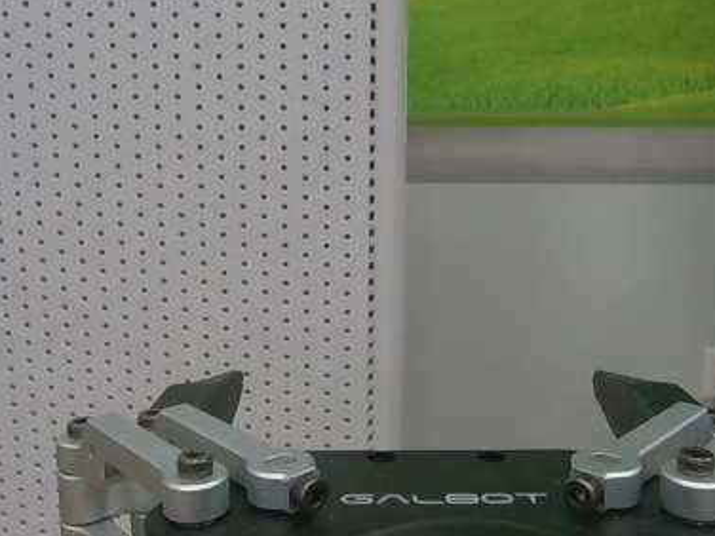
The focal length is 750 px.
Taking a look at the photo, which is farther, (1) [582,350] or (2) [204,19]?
(1) [582,350]

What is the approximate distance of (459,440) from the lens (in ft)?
4.00

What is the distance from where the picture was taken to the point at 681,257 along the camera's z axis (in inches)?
44.22

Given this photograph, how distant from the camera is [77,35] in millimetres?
582

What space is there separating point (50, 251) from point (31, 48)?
0.541 ft

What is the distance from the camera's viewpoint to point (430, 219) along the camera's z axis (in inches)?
44.60

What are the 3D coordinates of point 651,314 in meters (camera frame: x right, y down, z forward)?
(0.453, 0.072, 1.147)

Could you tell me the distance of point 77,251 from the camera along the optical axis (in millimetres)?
626

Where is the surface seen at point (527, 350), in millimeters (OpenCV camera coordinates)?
(267, 129, 1175)

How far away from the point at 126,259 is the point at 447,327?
0.65 metres

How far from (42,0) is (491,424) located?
2.975 ft

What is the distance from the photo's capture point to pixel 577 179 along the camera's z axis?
1.10 meters

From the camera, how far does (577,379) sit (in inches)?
46.50

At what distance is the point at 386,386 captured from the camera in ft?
2.13

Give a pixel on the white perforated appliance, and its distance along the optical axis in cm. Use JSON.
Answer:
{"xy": [75, 187], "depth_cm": 61.3}

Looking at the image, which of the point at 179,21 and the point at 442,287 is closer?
the point at 179,21

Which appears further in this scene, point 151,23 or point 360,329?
point 360,329

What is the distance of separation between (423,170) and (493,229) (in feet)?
0.46
